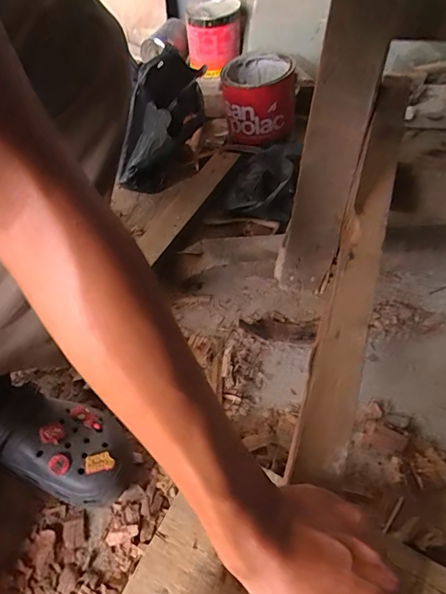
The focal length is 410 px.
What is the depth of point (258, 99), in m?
0.833
